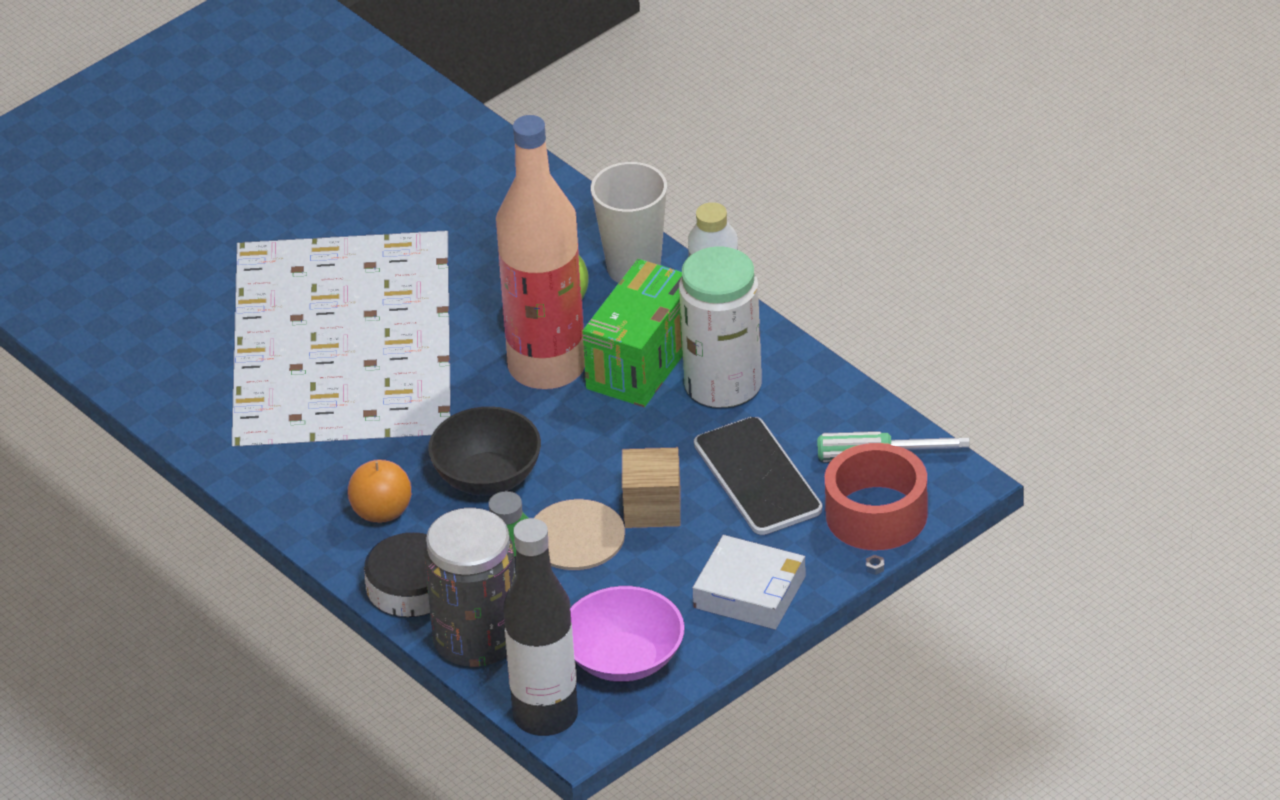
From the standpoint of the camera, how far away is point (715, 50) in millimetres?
6825

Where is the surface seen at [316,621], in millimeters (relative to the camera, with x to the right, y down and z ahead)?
(-351, 241, 6135)

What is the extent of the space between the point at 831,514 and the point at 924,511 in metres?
0.087

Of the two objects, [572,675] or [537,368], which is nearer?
[572,675]

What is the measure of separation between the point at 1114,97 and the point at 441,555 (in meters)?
1.848

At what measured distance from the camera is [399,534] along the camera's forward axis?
17.312ft

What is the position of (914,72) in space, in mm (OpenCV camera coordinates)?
(329, -393, 6777)

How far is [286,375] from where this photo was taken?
5498 mm

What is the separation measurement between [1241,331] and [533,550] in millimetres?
1637

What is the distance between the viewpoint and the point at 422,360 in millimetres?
5505

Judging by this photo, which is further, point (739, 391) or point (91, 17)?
point (91, 17)

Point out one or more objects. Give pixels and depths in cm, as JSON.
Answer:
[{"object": "cup", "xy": [630, 214], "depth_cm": 549.6}, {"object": "nut", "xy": [875, 561], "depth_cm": 526.7}]

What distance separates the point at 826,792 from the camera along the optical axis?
19.405 feet

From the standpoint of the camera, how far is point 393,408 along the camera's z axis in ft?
17.901

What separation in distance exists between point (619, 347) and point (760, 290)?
1.112 m

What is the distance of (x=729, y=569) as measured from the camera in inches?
206.05

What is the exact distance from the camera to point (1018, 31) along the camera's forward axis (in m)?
6.826

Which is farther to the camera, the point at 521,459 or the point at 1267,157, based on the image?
the point at 1267,157
